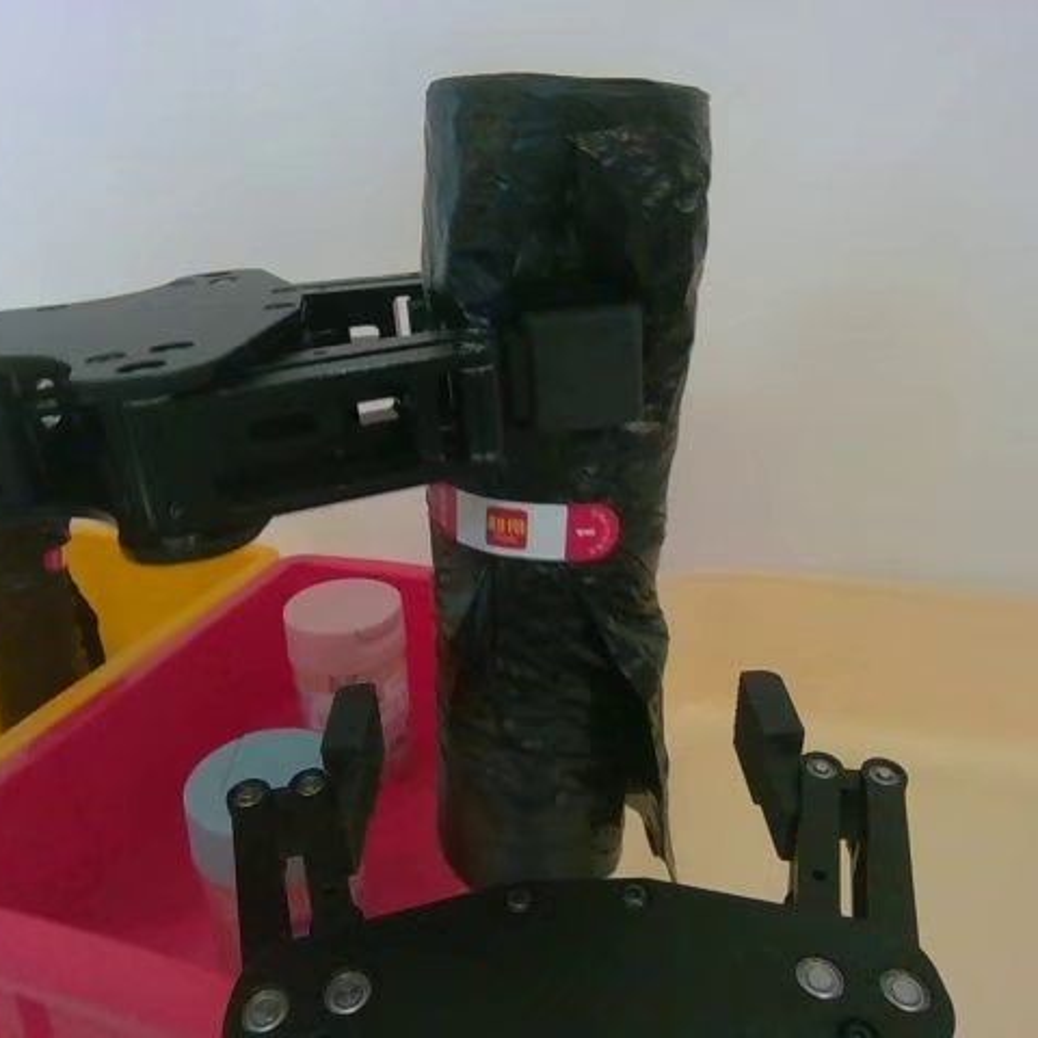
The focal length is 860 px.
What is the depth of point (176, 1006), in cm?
19.6
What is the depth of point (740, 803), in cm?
36.1
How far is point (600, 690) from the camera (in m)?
0.15
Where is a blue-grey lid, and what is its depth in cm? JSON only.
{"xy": [273, 755], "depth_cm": 26.4}
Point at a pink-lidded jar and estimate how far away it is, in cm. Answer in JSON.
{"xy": [344, 626], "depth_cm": 34.6}
